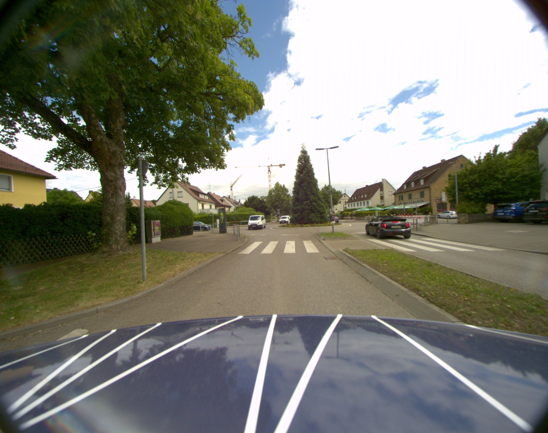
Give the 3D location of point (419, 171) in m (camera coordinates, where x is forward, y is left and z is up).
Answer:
(49.79, -37.40, 12.07)

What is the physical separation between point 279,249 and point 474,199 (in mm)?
20971

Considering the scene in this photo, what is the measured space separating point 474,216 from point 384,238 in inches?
496

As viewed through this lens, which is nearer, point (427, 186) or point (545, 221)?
point (545, 221)

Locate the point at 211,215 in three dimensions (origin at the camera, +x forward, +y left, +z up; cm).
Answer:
(3745, 1233, 52)

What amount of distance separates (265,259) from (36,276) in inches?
258

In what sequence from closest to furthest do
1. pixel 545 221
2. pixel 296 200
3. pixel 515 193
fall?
pixel 545 221 → pixel 515 193 → pixel 296 200

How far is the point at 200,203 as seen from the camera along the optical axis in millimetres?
43889

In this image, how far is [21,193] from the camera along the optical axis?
17.6 meters

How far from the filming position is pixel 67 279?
16.2ft

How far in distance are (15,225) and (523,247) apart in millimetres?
18825

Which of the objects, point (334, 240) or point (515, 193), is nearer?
point (334, 240)

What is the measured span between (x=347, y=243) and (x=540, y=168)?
69.1ft

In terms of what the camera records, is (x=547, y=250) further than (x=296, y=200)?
No

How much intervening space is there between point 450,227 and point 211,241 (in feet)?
62.7

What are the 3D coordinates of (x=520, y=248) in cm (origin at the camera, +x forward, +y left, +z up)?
(769, -981, -117)

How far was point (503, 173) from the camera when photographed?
1690 centimetres

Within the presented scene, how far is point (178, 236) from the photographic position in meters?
15.5

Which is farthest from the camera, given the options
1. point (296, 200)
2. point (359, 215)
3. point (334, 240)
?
point (359, 215)

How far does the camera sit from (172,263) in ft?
22.4

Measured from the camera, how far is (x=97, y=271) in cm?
549

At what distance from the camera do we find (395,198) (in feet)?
200

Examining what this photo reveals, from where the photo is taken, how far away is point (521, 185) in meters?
16.7
